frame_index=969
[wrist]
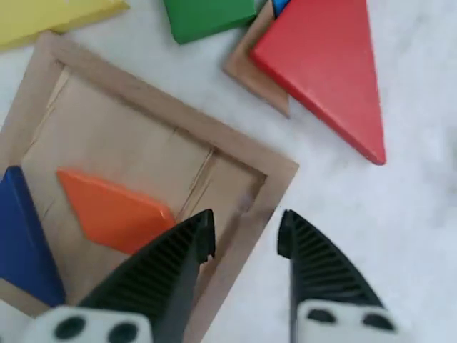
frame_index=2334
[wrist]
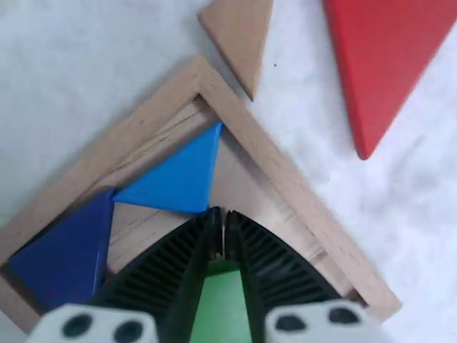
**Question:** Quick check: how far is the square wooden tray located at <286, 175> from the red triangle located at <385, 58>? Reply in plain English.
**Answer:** 0.052 metres or so.

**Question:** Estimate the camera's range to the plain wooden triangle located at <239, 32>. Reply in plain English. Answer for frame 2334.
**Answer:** About 0.106 metres from the camera.

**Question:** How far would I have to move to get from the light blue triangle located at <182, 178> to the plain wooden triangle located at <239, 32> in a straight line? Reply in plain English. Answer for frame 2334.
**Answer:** They're about 0.053 metres apart.

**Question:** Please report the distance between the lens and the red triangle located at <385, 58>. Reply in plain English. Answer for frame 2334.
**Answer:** Roughly 0.110 metres from the viewpoint.

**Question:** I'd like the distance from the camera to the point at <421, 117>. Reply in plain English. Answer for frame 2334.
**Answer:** Maybe 0.121 metres.

